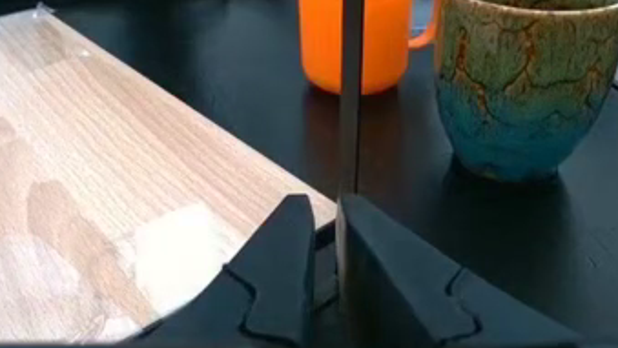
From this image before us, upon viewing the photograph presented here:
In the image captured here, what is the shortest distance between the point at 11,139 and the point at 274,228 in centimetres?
29.1

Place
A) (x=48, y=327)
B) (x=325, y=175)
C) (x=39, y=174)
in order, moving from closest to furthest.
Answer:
(x=48, y=327), (x=39, y=174), (x=325, y=175)

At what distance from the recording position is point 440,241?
324 millimetres

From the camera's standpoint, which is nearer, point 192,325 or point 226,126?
point 192,325

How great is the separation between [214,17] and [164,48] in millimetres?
88

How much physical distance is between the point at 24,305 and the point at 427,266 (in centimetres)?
19.9

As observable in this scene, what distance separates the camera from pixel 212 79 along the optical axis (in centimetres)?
49.1

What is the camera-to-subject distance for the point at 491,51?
0.311m

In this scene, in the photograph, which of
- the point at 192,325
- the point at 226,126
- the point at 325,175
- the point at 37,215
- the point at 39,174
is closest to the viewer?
the point at 192,325

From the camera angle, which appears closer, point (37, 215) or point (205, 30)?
point (37, 215)

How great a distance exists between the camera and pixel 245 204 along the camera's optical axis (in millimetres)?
277

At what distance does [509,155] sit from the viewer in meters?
0.345

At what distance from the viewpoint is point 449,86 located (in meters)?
0.343

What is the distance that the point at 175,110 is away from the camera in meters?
0.352

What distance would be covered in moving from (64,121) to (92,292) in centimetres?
14.8

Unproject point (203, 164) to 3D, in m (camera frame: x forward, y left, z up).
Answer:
(0.304, 0.055, 0.005)

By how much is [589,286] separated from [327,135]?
0.188 meters

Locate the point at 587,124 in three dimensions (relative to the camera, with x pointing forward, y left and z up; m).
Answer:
(0.335, -0.154, 0.028)

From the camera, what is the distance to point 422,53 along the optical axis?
52.8 cm

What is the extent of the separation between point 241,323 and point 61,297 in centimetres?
19.4

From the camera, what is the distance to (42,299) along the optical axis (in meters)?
0.229

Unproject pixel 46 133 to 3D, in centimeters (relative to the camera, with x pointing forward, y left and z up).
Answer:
(33.1, 15.2, 2.3)

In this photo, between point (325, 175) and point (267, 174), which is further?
point (325, 175)
